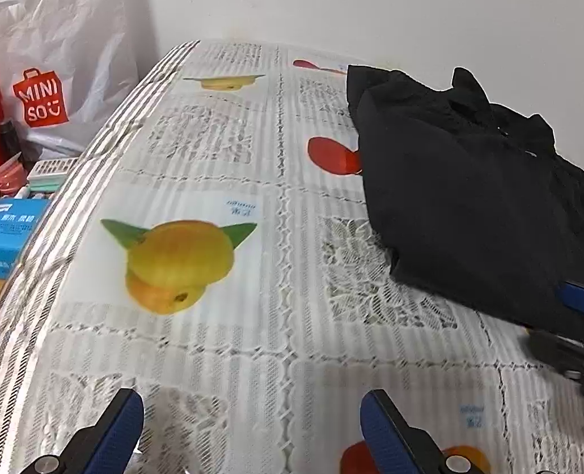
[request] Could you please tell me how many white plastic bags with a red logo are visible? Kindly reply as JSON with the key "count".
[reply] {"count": 1}
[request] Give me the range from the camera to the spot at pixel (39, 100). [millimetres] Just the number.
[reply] 384
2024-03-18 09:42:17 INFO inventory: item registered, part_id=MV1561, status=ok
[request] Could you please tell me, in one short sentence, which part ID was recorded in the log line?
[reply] The recorded part ID is MV1561.
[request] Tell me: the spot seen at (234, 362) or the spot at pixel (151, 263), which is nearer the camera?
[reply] spot seen at (234, 362)
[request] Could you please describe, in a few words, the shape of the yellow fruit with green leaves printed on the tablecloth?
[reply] Roughly round
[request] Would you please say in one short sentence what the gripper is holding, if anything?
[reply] The gripper does not appear to be holding anything.
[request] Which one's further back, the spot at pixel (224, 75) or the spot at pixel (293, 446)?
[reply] spot at pixel (224, 75)
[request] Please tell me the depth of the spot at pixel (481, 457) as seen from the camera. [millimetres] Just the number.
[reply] 120
